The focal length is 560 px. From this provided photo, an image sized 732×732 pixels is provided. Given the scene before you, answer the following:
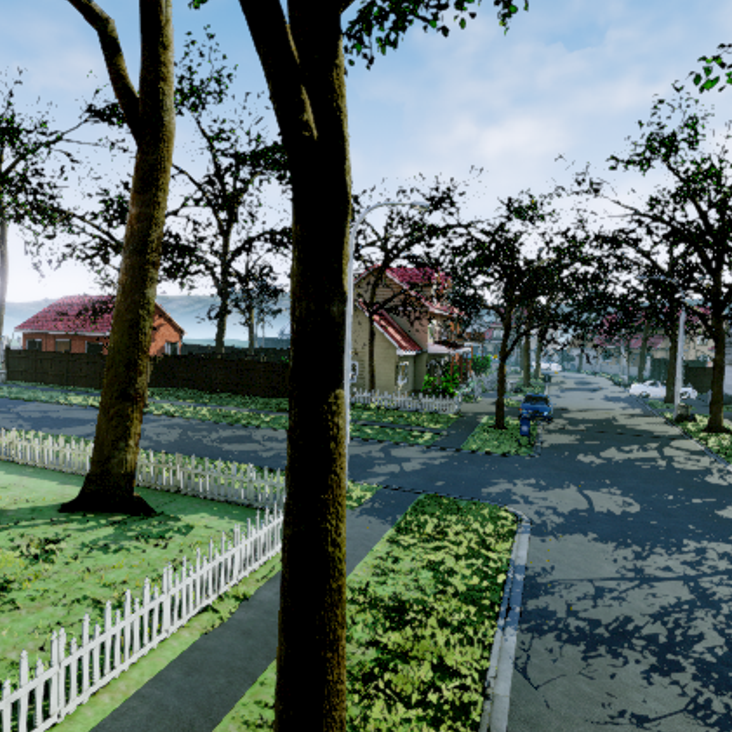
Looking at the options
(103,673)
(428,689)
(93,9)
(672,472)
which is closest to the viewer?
(103,673)

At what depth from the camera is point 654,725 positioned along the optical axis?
7.62 meters

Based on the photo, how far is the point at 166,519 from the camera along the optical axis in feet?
42.5

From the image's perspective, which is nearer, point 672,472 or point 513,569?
point 513,569

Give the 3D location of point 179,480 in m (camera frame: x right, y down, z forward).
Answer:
(-5.24, 3.19, 15.09)

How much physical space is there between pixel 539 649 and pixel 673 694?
1727 millimetres

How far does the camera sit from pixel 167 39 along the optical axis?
1285 centimetres

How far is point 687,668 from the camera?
900cm

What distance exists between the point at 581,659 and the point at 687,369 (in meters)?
49.9

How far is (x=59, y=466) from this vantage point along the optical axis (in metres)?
16.4

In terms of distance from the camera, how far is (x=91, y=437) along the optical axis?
2212 cm

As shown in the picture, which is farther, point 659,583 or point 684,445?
point 684,445

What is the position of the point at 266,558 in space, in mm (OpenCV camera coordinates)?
(-2052, 3878, 11159)

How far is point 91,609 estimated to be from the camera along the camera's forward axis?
859 centimetres

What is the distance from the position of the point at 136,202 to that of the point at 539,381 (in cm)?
5438

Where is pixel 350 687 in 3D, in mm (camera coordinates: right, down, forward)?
(-258, 4280, 7577)

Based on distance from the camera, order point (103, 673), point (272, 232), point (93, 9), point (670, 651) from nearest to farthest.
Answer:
point (103, 673) < point (670, 651) < point (93, 9) < point (272, 232)

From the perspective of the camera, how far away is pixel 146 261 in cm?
1294

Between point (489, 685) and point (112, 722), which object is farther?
point (489, 685)

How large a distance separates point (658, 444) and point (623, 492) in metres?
10.6

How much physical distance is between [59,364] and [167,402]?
11133mm

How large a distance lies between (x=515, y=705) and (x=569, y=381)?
5929cm

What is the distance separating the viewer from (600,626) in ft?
32.9
